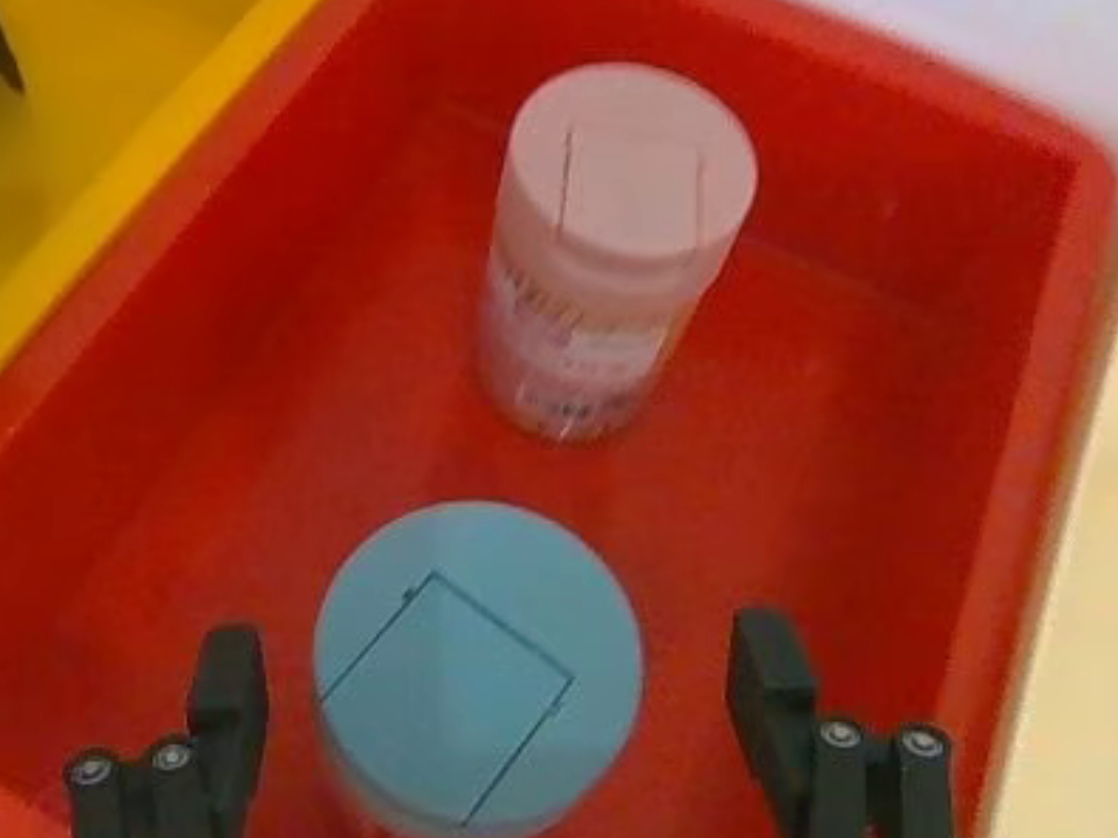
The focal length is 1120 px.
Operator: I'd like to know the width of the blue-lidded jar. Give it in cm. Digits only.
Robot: 5.0
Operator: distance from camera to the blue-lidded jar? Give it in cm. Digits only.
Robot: 16.5
